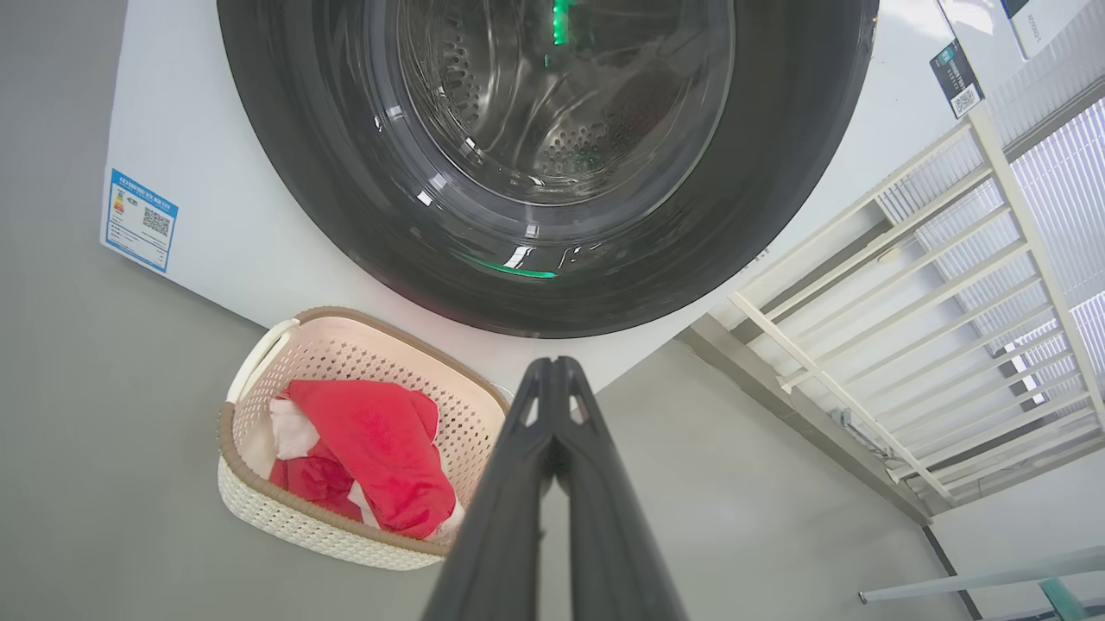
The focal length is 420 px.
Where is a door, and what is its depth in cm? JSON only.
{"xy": [345, 241], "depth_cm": 40.3}
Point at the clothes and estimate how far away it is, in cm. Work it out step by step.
Position in the image: (370, 440)
Opposite edges: (277, 458), (440, 460)
Size in the image = √((440 − 277)² + (460 − 458)²) = 163 px
Physical size ≈ 17.3 cm
Depth = focal length × physical size / size in the image = 420 × 17.3 / 163 = 44.6 cm
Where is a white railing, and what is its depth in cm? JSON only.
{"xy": [950, 328], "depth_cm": 143.7}
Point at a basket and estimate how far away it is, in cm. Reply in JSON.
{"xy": [258, 510], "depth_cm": 33.7}
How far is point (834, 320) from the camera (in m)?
1.536
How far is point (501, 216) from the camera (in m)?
0.444
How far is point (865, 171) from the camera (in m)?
0.385
